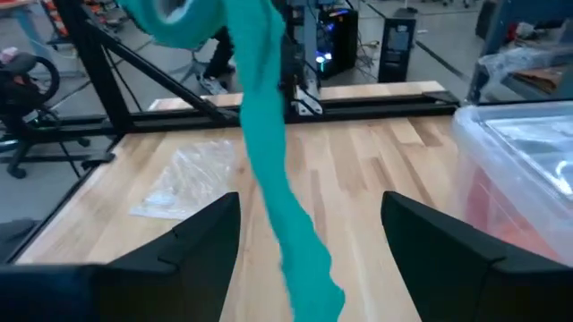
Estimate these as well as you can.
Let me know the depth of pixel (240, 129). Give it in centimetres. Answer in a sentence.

The camera sees pixel (240, 129) at a depth of 63.6 centimetres.

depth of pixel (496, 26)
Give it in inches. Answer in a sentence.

In camera coordinates, pixel (496, 26) has a depth of 62.9 inches.

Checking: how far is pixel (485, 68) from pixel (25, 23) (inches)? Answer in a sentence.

Taking depth into account, pixel (485, 68) and pixel (25, 23) are 171.8 inches apart.

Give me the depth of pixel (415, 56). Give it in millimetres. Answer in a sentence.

Pixel (415, 56) appears at a camera distance of 3142 millimetres.

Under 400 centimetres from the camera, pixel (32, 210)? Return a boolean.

True

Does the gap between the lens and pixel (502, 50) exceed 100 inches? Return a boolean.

False

